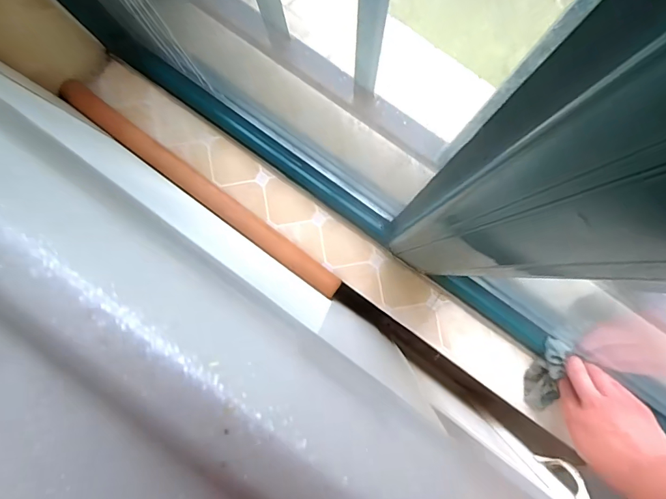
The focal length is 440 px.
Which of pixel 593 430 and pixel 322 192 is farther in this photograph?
pixel 322 192

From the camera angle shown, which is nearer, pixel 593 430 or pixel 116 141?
pixel 593 430

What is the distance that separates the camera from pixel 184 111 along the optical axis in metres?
0.643

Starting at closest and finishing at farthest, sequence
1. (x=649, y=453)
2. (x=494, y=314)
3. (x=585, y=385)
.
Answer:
1. (x=649, y=453)
2. (x=585, y=385)
3. (x=494, y=314)

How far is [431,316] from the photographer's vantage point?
2.036 feet

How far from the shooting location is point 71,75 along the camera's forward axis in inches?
24.29

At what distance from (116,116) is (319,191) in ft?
1.035

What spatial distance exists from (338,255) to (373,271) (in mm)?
55

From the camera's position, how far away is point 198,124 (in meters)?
0.641

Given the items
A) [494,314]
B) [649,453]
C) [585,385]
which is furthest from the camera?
[494,314]

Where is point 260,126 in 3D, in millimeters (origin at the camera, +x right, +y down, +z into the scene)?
(-103, -175, 624)

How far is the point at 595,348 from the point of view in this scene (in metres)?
0.559

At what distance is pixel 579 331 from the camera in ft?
1.887

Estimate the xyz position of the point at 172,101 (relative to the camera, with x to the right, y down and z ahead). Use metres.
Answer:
(-0.235, -0.217, 0.643)

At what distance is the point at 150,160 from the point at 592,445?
652 mm

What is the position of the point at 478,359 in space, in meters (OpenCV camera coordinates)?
(0.204, 0.155, 0.616)

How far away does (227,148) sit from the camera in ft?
2.090

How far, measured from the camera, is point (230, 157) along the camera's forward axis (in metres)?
0.636

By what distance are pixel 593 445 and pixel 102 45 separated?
814 millimetres

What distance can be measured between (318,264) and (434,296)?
0.558 ft

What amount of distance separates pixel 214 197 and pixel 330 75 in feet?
0.754

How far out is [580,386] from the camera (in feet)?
1.711

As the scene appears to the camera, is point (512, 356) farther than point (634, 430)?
Yes
